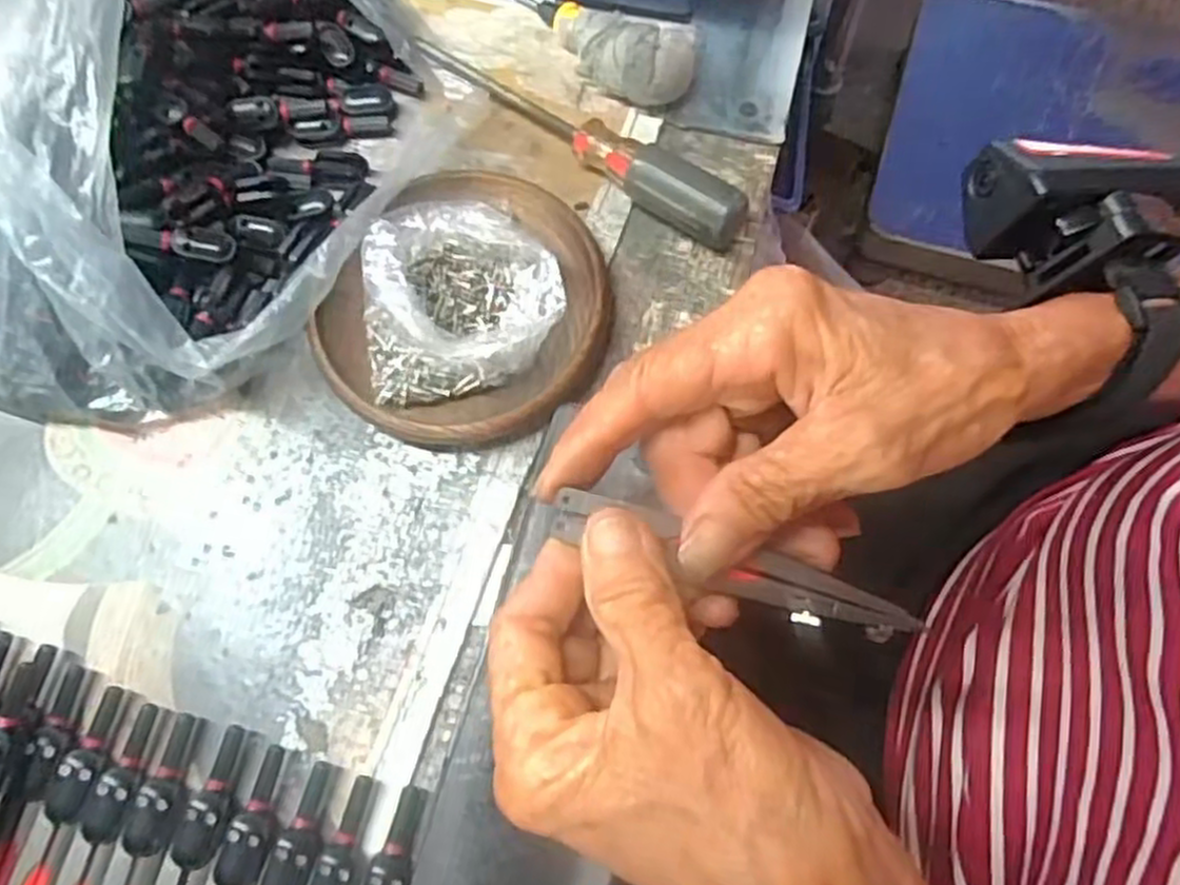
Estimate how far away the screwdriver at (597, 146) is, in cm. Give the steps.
Edge pixels: (417, 46), (742, 228)
Physical size parallel to the image plane ≈ 15.8 cm
Size in pixels = √((742 - 417)² + (228 - 46)²) = 372 px
Focal length ≈ 810 px
Depth = focal length × physical size / size in pixels = 810 × 15.8 / 372 = 34.4 cm
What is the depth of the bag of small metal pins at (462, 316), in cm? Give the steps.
Edge pixels: (363, 303), (566, 303)
Physical size parallel to the image plane ≈ 7.8 cm
Size in pixels = 566 - 363 = 203 px
Depth = focal length × physical size / size in pixels = 810 × 7.8 / 203 = 31.1 cm
